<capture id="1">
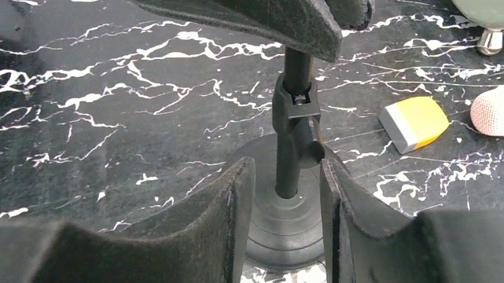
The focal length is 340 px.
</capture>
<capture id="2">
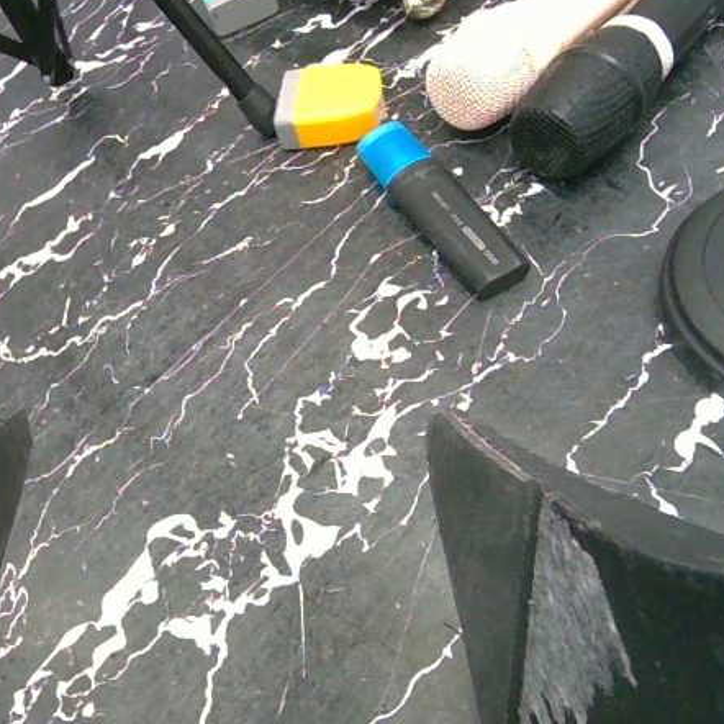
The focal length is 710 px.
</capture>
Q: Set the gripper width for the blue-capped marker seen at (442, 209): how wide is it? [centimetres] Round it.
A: 3 cm
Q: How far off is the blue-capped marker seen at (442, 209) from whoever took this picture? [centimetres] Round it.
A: 31 cm
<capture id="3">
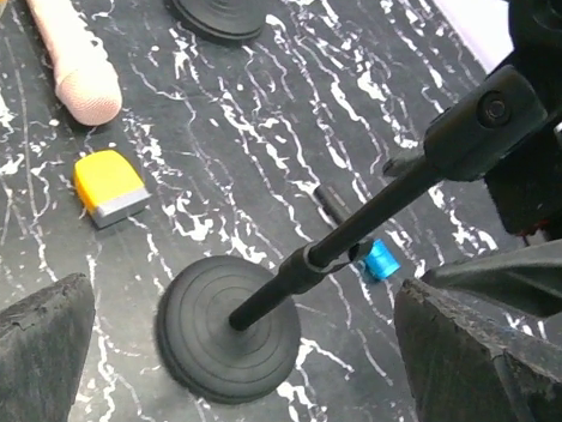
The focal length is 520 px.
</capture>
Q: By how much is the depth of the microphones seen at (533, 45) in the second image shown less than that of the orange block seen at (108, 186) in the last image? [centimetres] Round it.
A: 8 cm
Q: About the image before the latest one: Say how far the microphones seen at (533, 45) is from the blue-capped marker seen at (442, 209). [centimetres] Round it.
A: 9 cm
